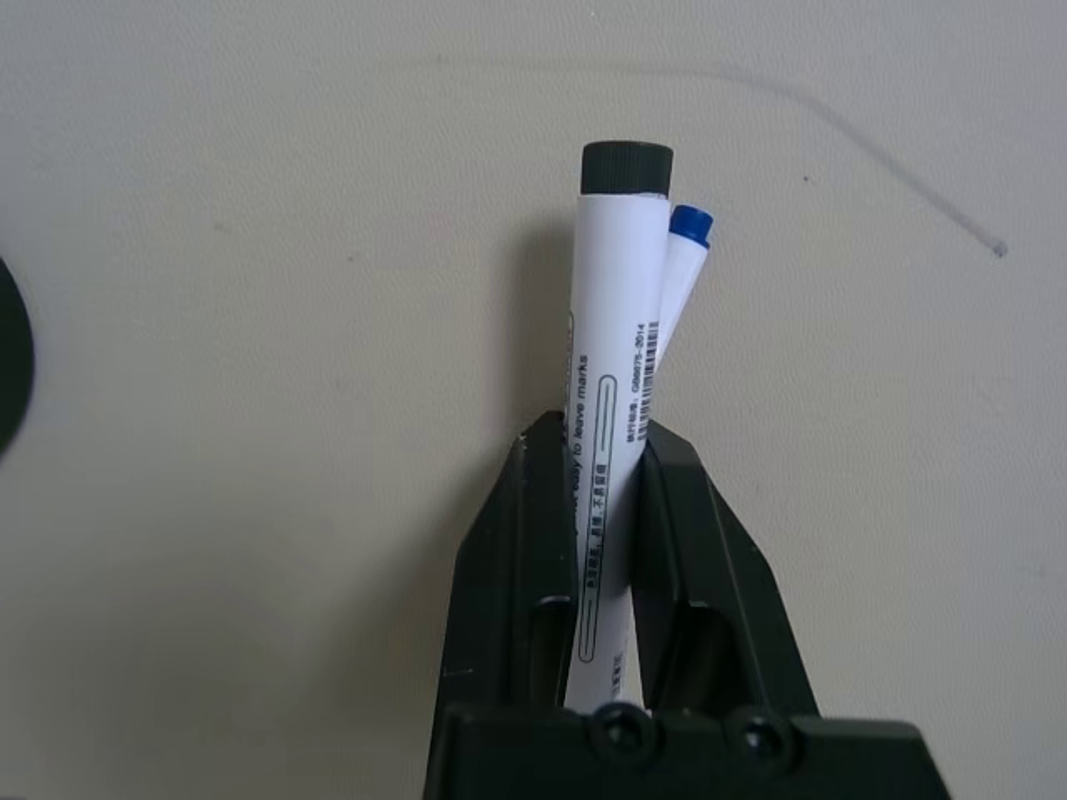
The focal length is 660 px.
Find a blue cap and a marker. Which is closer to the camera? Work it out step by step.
Blue cap: at (691, 224), depth ≈ 11.4 cm
Marker: at (624, 209), depth ≈ 9.3 cm
Compare the depths: 9.3 < 11.4
Closer to the camera: marker
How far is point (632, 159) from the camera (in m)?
0.091
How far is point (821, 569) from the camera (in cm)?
13.3
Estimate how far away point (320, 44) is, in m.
0.113
